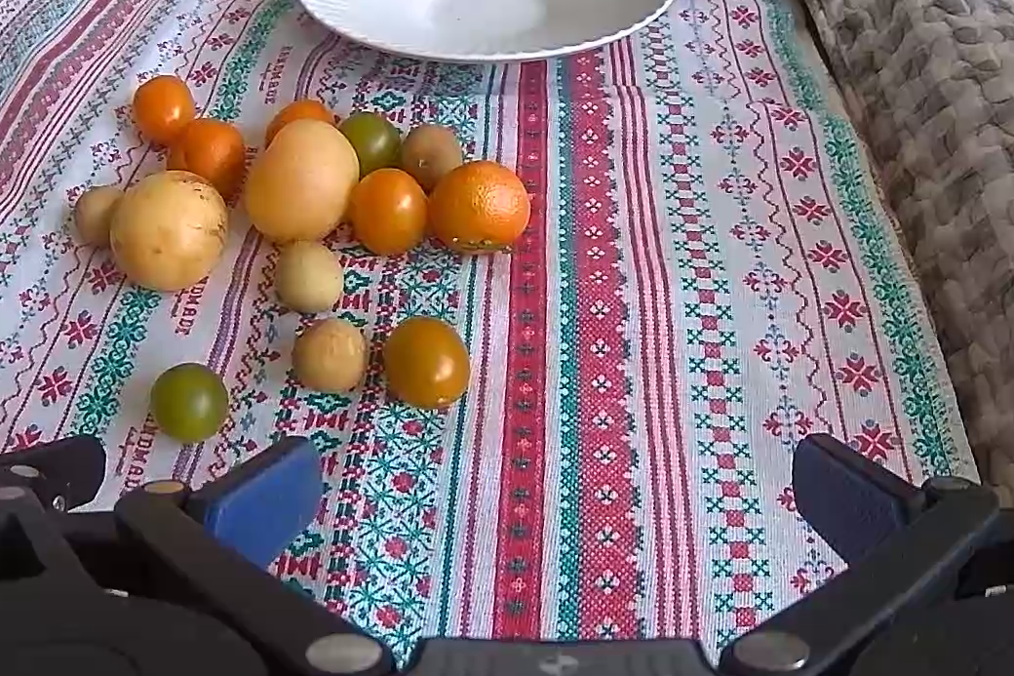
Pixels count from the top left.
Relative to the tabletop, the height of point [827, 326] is 0 mm.
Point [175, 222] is 25 mm above the tabletop.
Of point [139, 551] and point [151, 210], point [151, 210] is lower.
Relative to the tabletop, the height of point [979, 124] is 43 mm.
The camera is 216 mm above the tabletop.
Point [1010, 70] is 60 mm above the tabletop.
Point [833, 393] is 0 mm above the tabletop.
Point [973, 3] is 64 mm above the tabletop.
